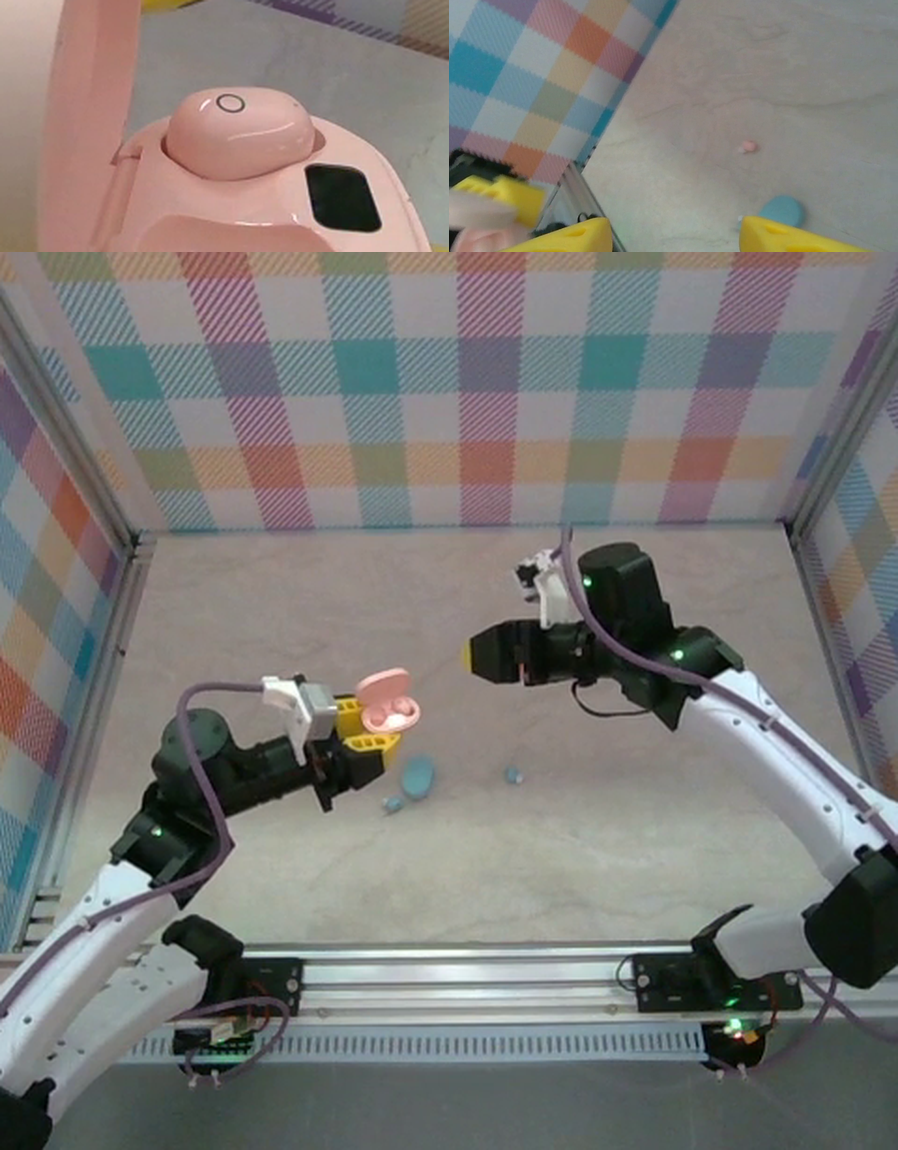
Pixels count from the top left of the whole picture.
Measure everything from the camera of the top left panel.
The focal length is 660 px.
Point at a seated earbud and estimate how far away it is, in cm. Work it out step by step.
Position in the image: (240, 131)
Opposite edges: (166, 134), (315, 134)
Apparent span = 315 − 166 = 149 px
Real span ≈ 2.1 cm
Depth = focal length × real span ÷ apparent span = 660 × 2.1 ÷ 149 = 9.3 cm
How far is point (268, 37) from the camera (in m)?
0.77
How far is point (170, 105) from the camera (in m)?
0.63
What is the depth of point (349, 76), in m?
0.71
